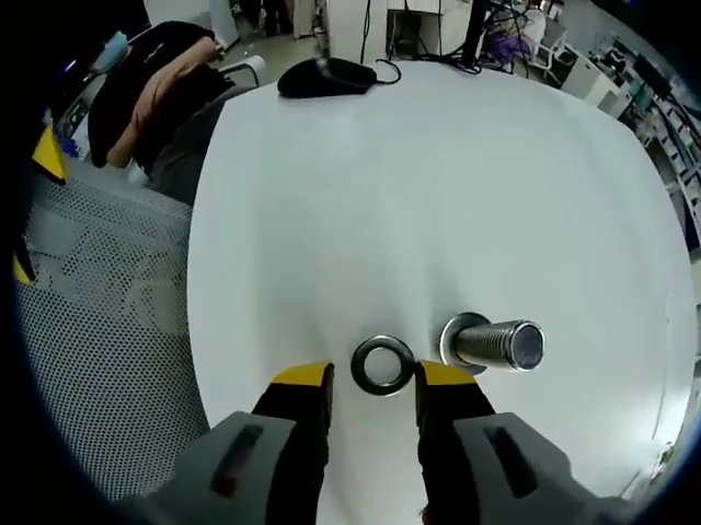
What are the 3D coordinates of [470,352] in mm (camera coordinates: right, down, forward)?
(48, 42, 93)

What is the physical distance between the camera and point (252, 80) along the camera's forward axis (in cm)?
65.8

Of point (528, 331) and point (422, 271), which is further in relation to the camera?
point (422, 271)

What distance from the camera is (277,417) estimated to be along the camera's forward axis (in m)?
0.067

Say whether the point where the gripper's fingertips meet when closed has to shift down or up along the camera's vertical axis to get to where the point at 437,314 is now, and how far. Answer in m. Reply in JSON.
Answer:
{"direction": "up", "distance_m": 0.023}

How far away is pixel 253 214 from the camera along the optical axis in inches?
6.40

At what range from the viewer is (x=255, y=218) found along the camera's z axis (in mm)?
162

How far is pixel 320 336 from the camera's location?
13.6 centimetres

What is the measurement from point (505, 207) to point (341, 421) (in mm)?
199

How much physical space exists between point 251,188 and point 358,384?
169mm

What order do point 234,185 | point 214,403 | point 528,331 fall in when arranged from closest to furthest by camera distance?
1. point 528,331
2. point 214,403
3. point 234,185

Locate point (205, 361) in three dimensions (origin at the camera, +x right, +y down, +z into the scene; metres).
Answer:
(-0.118, 0.073, 0.128)

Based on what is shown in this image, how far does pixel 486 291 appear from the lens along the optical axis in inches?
5.57

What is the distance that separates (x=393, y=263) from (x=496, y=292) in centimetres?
7.6

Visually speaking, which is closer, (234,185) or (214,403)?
(214,403)

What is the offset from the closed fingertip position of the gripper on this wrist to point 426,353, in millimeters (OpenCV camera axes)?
(26, 1, 3)

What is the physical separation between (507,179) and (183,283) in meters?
0.312

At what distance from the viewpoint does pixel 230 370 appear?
0.128 metres

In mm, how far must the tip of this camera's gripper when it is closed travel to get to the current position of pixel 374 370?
11

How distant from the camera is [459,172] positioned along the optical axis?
0.560 feet

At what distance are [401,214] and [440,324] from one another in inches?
3.11

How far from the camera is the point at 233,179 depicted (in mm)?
175

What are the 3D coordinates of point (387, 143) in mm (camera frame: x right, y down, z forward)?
(19, -103, 181)

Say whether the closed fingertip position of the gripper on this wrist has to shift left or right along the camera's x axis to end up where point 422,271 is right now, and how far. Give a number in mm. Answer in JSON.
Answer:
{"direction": "right", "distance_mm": 25}

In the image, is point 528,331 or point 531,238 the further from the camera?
point 531,238

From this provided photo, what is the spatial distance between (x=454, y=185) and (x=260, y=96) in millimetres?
264

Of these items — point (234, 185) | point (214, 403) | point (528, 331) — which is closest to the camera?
point (528, 331)
